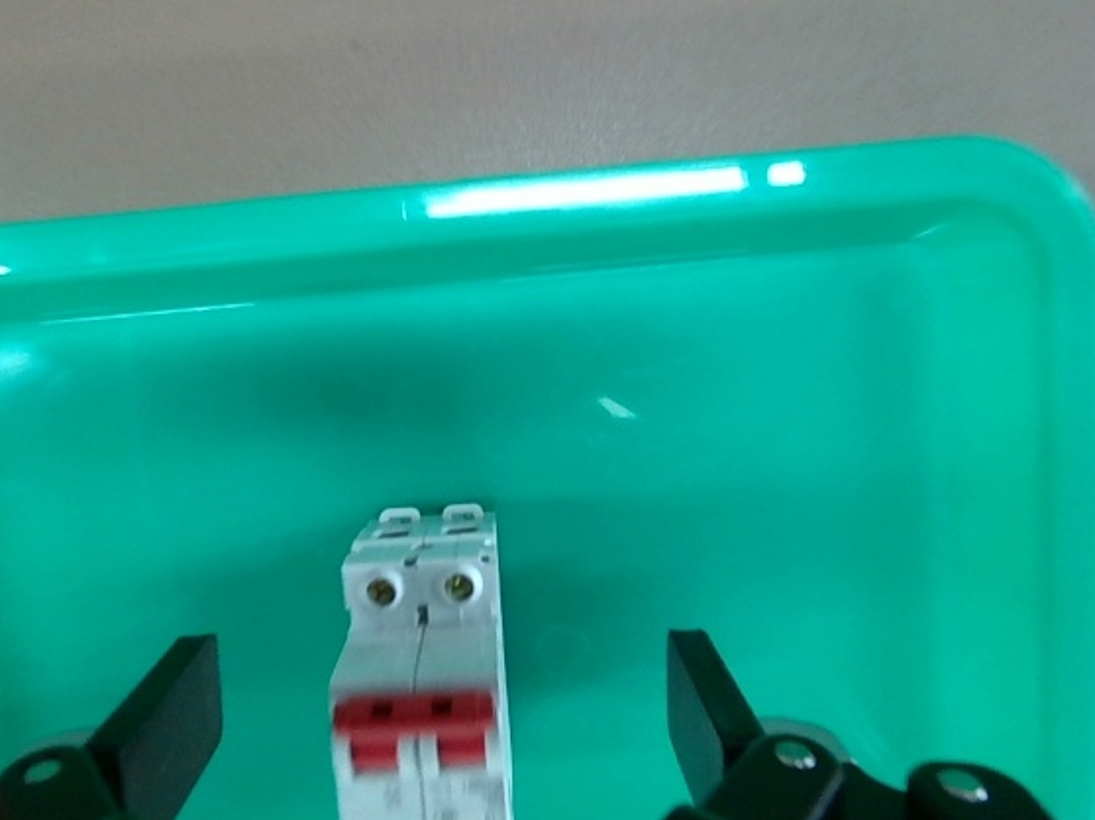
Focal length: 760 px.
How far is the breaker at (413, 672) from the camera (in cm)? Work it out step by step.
Actual span ~ 3.6 cm
Opposite edges: (332, 675), (505, 670)
Span in pixels = sqrt((505 - 332)**2 + (675 - 670)**2) = 173 px
Depth = focal length * actual span / span in pixels = 760 * 3.6 / 173 = 15.8 cm
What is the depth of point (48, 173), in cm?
20.3
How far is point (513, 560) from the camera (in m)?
0.215
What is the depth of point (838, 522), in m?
0.213
